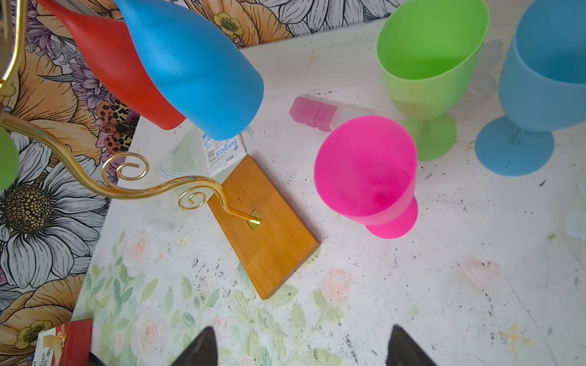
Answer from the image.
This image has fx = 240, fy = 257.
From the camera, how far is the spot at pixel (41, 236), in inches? 23.1in
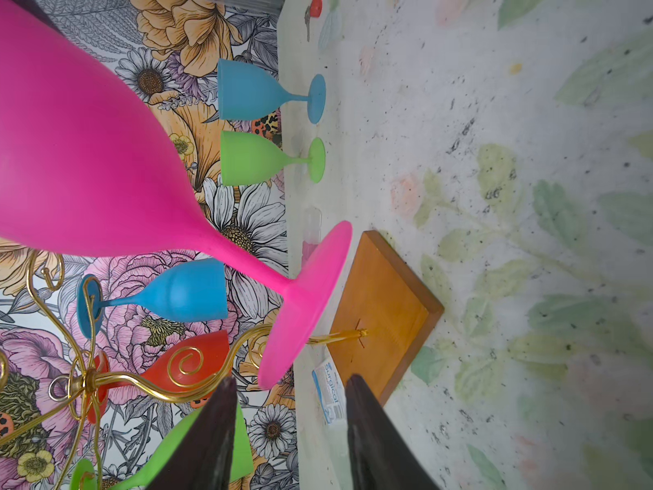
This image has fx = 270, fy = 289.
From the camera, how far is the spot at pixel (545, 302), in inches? 7.8in
